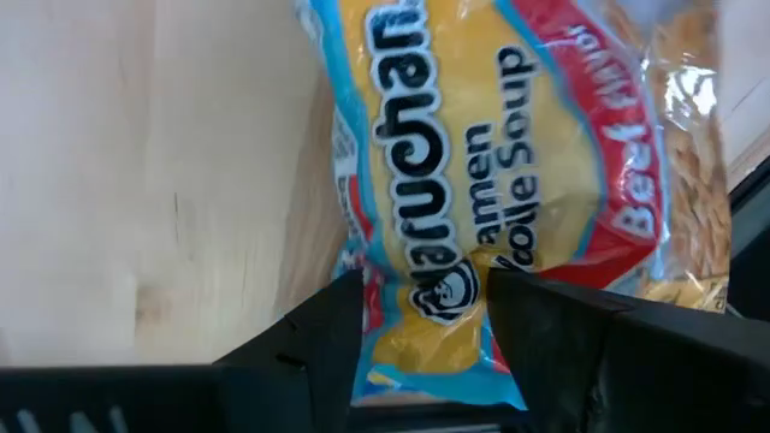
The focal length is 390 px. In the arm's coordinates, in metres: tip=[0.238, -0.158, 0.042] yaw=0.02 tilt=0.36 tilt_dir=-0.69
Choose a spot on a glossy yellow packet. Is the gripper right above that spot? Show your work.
Glossy yellow packet: at (483, 181)
Where the gripper would land: (425, 288)
Gap right in the picture ~ 0.014 m
Gap up in the picture ~ 0.032 m
Picture right, in the arm's axes = (cos(yaw), sin(yaw)) = (cos(0.02), sin(0.02)) = (1.000, 0.020)
Picture up, in the arm's axes = (-sin(yaw), cos(yaw)) = (-0.020, 1.000)
Move = gap right * picture right + gap up * picture up = 0.014 * (1.000, 0.020) + 0.032 * (-0.020, 1.000) = (0.013, 0.032) m
Goal = tip + move = (0.238, -0.158) + (0.013, 0.032) = (0.251, -0.126) m
Length of the move = sqrt(0.013**2 + 0.032**2) = 0.035 m
Lined up (within 0.02 m)? 0.035 >= 0.02, so no
